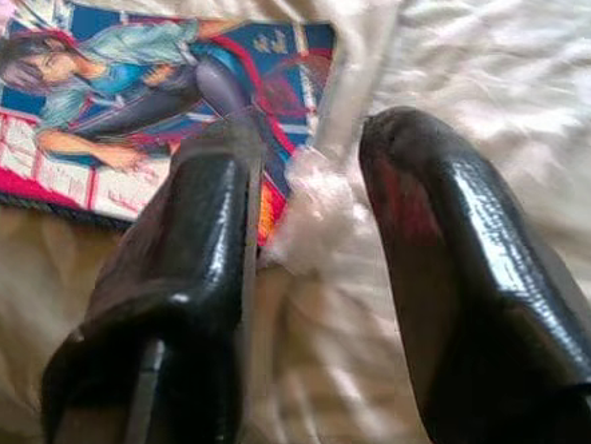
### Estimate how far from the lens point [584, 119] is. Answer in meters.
Estimated at 0.321m.

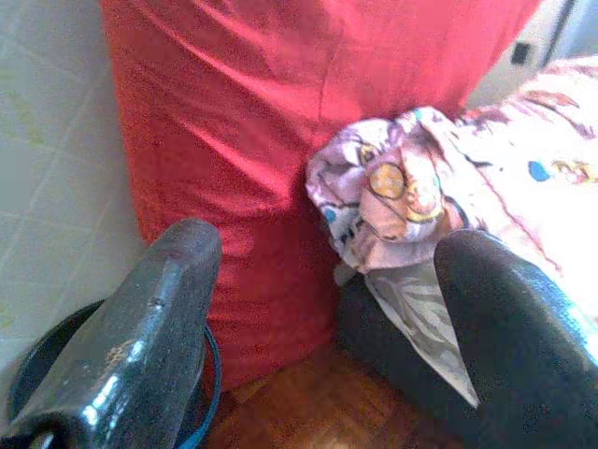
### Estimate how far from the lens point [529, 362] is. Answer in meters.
Estimated at 0.064m.

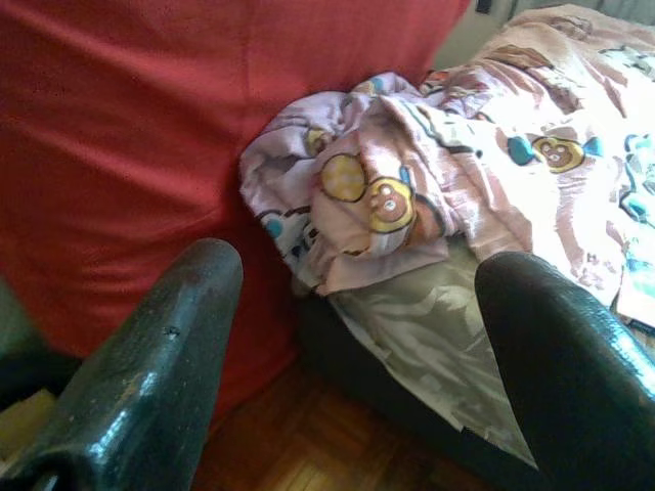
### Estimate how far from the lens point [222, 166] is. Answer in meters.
Estimated at 0.583m.

